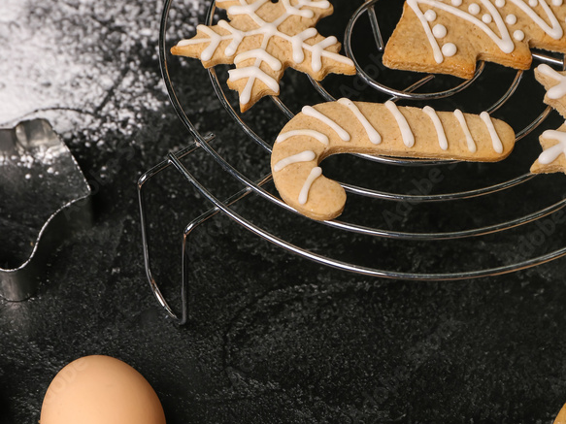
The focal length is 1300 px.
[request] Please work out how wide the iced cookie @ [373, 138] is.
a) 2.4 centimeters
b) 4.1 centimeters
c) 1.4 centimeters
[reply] b)
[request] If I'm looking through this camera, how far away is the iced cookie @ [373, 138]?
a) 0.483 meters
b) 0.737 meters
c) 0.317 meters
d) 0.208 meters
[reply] a)
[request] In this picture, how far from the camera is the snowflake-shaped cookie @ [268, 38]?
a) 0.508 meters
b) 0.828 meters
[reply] a)
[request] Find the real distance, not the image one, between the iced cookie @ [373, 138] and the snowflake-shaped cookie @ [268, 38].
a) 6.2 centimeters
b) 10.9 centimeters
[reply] a)
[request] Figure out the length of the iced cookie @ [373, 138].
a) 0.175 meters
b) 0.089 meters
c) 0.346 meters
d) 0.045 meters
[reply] b)
